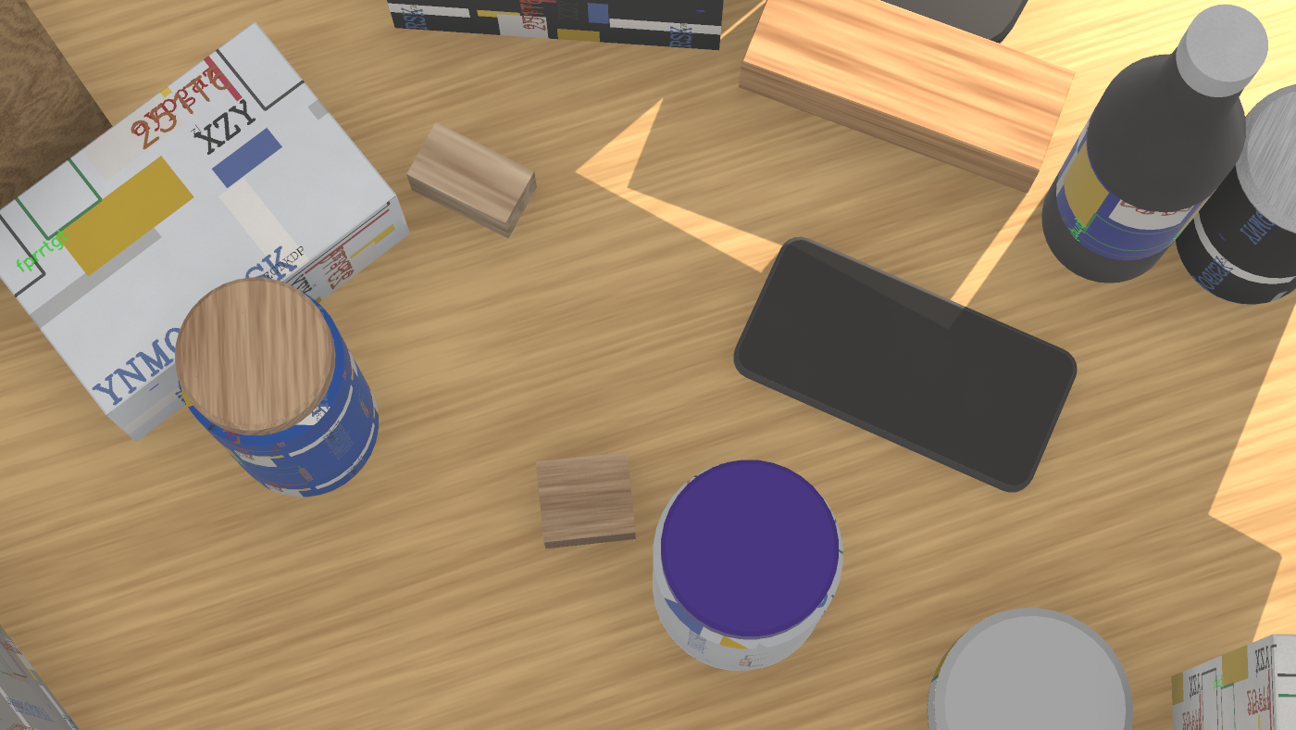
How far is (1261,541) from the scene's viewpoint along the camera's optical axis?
1051 millimetres

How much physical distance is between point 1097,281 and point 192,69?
0.419m

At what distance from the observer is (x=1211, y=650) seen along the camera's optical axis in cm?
104.0

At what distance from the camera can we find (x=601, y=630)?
104.2 centimetres

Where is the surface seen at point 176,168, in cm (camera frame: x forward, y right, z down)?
(102.4, -20.6, -8.6)

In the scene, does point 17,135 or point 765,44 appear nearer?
point 17,135

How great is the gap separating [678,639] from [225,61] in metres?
0.322

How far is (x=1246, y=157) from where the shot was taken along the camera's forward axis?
96.3 centimetres

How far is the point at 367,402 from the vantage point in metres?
1.013

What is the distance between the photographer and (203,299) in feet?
3.026

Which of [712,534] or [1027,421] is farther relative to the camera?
[1027,421]

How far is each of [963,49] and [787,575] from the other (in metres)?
0.278

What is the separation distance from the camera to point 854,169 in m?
1.089

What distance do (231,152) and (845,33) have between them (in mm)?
280

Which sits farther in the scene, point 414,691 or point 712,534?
point 414,691

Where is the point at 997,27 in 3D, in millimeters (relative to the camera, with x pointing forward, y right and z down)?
(1094, 163, -157)

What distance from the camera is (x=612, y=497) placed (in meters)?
1.035
